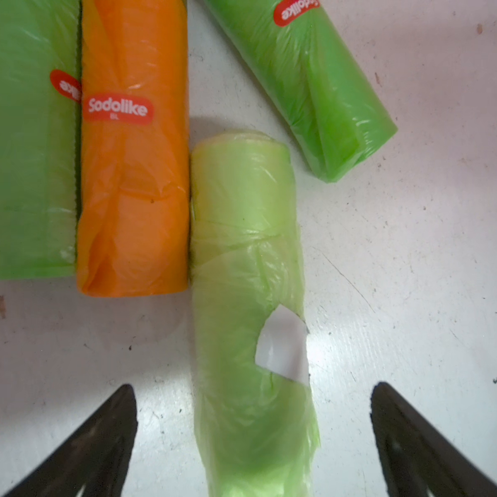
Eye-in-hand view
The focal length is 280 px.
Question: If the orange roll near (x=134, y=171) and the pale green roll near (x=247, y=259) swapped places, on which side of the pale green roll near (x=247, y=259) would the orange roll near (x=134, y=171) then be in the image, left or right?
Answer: Right.

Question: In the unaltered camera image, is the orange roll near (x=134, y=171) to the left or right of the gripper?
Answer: Left.

